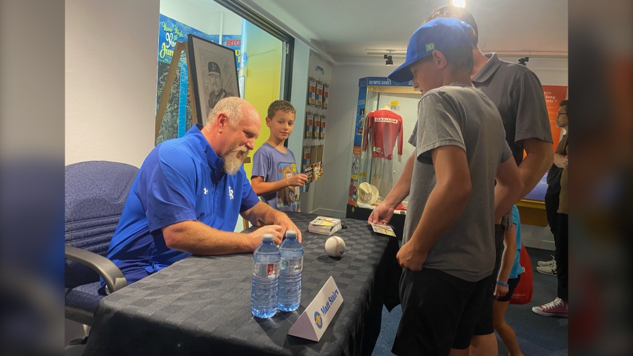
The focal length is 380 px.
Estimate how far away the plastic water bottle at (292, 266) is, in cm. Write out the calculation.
Edges: (291, 230), (289, 311)
True size across the view ≈ 23.0 cm
Apparent size = √((291 − 289)² + (311 − 230)²) = 81 px
Depth = focal length × true size / apparent size = 380 × 23.0 / 81 = 107.9 cm
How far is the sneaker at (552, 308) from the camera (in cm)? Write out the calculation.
Edges: (532, 308), (567, 309)
True size across the view ≈ 28.2 cm
Apparent size = √((567 − 532)² + (309 − 308)²) = 35 px
Depth = focal length × true size / apparent size = 380 × 28.2 / 35 = 306.2 cm
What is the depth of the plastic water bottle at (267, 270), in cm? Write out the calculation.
Edges: (268, 233), (263, 318)
True size across the view ≈ 22.6 cm
Apparent size = √((268 − 263)² + (318 − 233)²) = 85 px
Depth = focal length × true size / apparent size = 380 × 22.6 / 85 = 101.0 cm
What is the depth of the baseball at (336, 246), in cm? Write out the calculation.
Edges: (335, 236), (335, 257)
True size across the view ≈ 8.7 cm
Apparent size = 257 − 236 = 21 px
Depth = focal length × true size / apparent size = 380 × 8.7 / 21 = 157.4 cm
